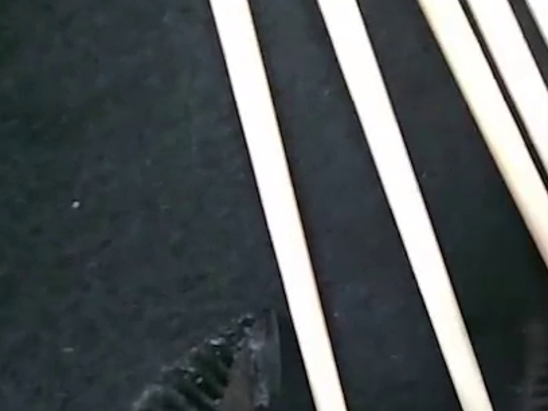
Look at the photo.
- sensor-to-pixel (x=122, y=164) distance: 11 cm.
- sensor-to-pixel (x=539, y=113) distance: 11 cm.
- sensor-to-pixel (x=214, y=153) distance: 11 cm.
- sensor-to-pixel (x=231, y=126) distance: 11 cm.
- sensor-to-pixel (x=69, y=27) distance: 11 cm.
